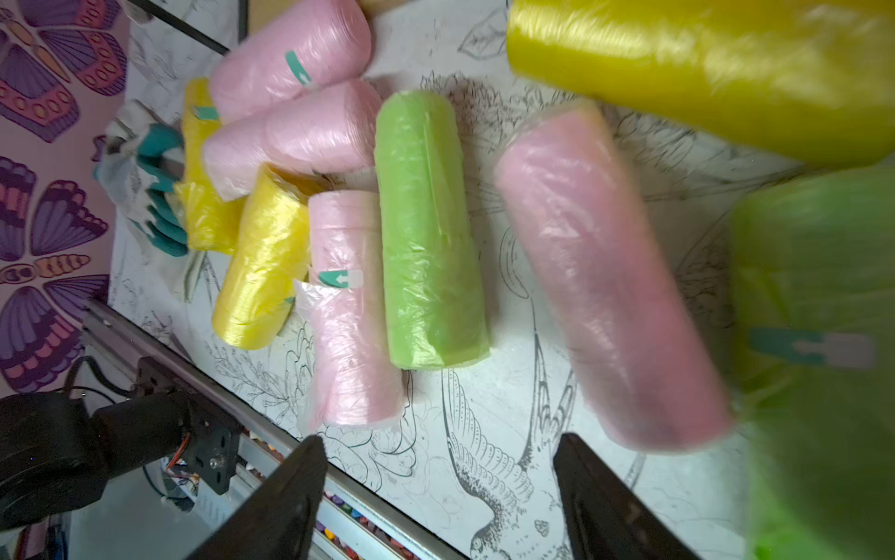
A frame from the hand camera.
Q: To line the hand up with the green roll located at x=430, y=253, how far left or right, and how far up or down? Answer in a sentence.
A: Shift it 0.6 cm to the left and 2.5 cm up.
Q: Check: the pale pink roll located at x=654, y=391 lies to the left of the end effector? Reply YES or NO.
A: NO
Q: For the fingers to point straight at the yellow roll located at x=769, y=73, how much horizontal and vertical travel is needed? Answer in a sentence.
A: Go 10.8 cm to the right and 9.7 cm up.
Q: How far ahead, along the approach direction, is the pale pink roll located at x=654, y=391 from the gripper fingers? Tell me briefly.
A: About 2.6 cm.
